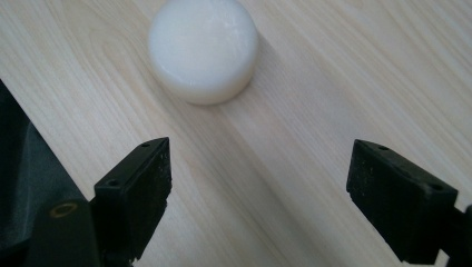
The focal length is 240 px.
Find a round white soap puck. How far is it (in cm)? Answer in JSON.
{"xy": [203, 50], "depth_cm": 13.4}
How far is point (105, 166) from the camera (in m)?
0.161
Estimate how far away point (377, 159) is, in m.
0.079
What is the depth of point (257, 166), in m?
0.163
